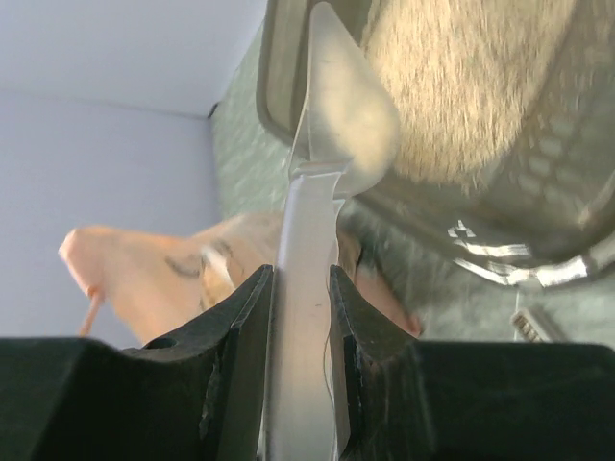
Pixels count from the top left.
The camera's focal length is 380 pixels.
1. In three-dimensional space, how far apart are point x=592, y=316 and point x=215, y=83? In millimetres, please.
815 mm
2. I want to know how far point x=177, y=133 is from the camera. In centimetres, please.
91.1 cm
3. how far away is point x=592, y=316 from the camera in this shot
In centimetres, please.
22.5 cm
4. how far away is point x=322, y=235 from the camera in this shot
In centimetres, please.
14.9 cm
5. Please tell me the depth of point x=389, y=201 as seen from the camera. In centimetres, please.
25.3 cm
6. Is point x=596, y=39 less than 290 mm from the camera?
yes
